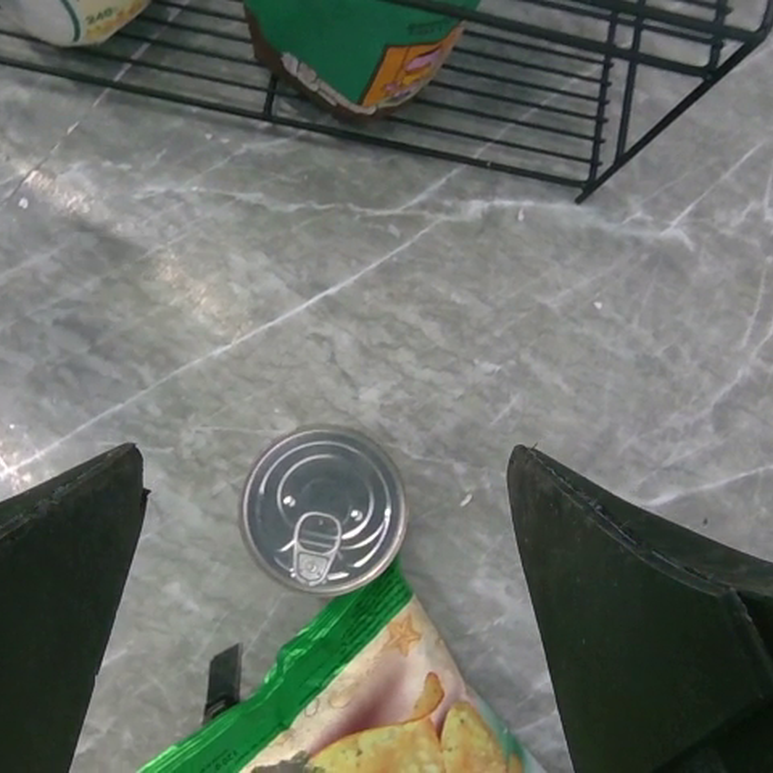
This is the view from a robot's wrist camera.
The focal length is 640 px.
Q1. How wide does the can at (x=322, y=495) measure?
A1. The span of the can at (x=322, y=495) from edge to edge is 72 mm.

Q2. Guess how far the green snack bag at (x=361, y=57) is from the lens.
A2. Seen from the camera, the green snack bag at (x=361, y=57) lies at a depth of 329 mm.

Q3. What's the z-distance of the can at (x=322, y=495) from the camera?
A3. The can at (x=322, y=495) sits 279 mm from the camera.

